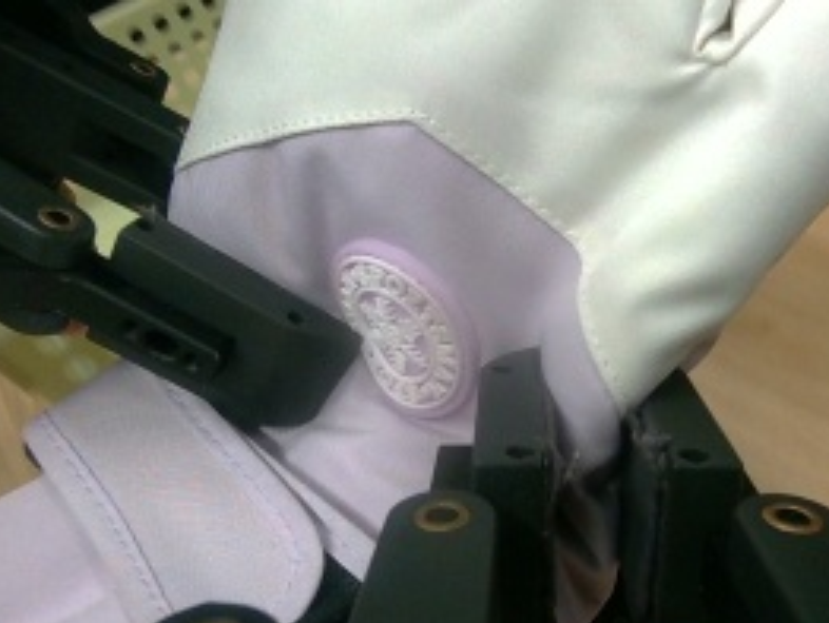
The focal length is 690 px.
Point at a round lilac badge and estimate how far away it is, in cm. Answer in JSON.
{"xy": [400, 333], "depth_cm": 10.3}
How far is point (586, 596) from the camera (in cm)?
9.6
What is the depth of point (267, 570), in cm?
9.2
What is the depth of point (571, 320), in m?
0.09
